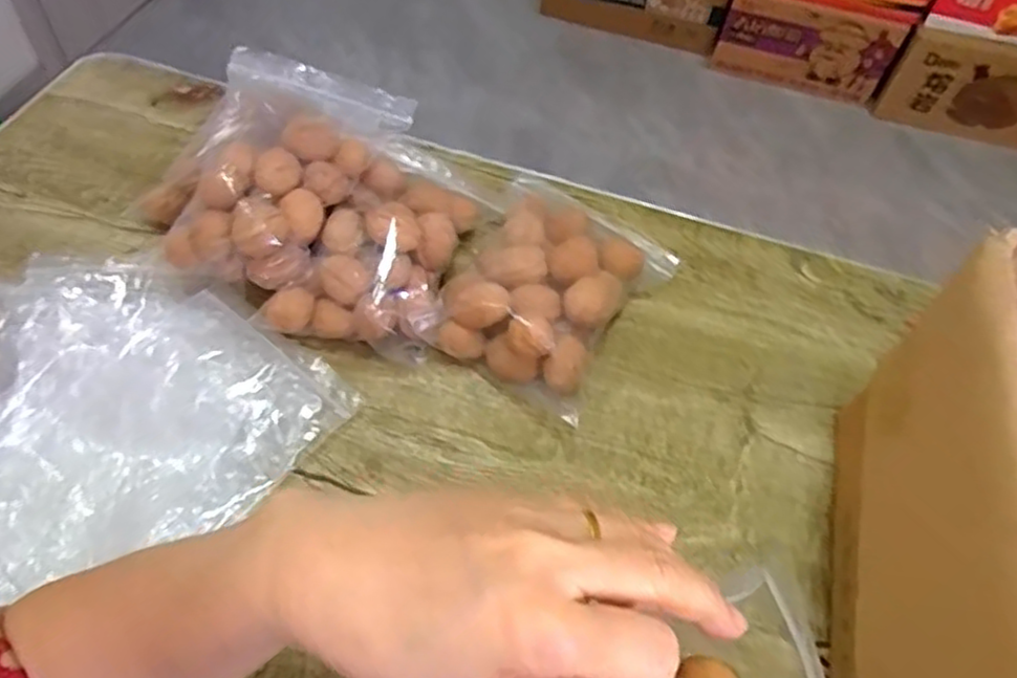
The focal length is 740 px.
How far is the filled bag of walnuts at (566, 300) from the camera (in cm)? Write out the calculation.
Edges: (595, 212), (497, 384)
True span ~ 14.4 cm
Apparent span = sqrt((595 - 497)**2 + (384 - 212)**2) = 198 px
Distance from the camera = focal length * true span / apparent span = 740 * 14.4 / 198 = 53.8 cm
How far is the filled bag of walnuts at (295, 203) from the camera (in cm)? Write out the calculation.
Edges: (142, 198), (434, 337)
True span ~ 24.4 cm
Apparent span = sqrt((434 - 142)**2 + (337 - 198)**2) = 323 px
Distance from the camera = focal length * true span / apparent span = 740 * 24.4 / 323 = 55.9 cm
